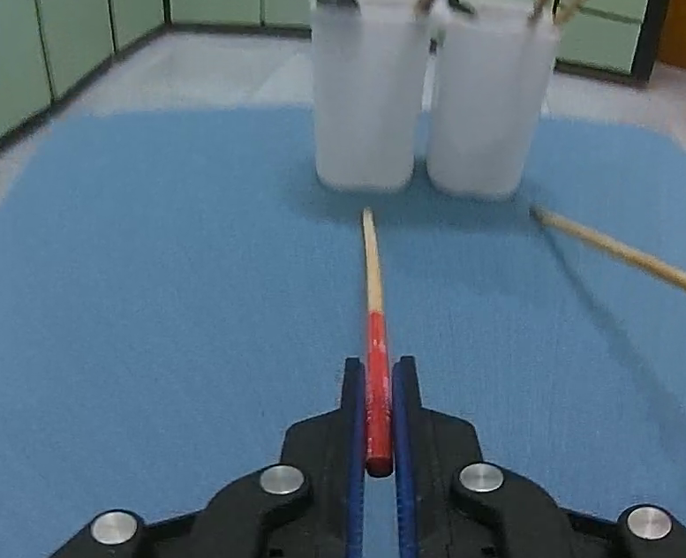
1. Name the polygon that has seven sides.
A heptagon
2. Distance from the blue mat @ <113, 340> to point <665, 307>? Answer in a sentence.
That's roughly 30.4 centimetres.
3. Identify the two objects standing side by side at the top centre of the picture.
They are two whitish, cup-like containers with sticks or similar items in them.
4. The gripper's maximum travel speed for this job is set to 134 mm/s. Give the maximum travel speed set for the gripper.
134 mm/s
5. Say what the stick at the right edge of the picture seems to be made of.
It seems to be made of wood.
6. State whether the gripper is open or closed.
The gripper is nearly closed, with its jaws on either side of a stick.
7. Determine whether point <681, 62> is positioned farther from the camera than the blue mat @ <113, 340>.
Yes.
